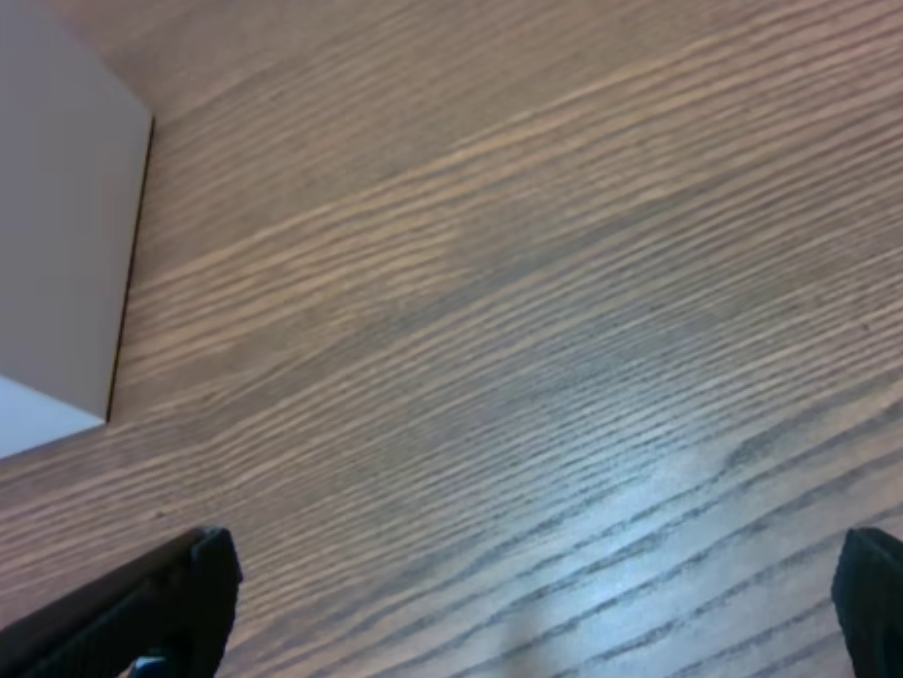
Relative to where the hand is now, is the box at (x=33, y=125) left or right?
Left
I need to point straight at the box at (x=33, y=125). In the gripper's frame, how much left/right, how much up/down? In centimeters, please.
Left 20.2 centimeters / up 4.3 centimeters
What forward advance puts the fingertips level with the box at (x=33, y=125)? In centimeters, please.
19.3 centimeters
